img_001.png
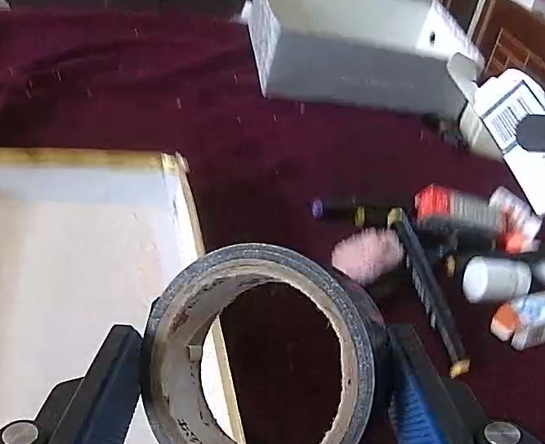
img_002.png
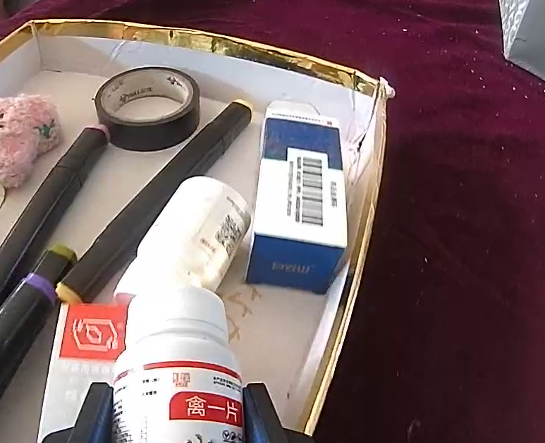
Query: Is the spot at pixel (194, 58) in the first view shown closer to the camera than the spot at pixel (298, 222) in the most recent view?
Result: no
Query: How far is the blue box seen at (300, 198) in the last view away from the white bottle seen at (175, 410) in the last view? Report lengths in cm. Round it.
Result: 10
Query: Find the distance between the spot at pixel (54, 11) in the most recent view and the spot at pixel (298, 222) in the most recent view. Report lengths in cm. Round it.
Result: 32
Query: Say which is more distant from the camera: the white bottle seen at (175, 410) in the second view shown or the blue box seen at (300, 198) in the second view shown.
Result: blue box
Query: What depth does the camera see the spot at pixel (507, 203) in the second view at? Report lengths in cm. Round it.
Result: 24
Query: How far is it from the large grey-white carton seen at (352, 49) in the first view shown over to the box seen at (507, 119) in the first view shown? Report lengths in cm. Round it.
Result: 34
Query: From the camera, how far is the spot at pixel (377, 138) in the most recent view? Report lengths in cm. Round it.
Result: 19
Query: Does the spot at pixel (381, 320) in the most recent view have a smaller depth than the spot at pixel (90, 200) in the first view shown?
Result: yes
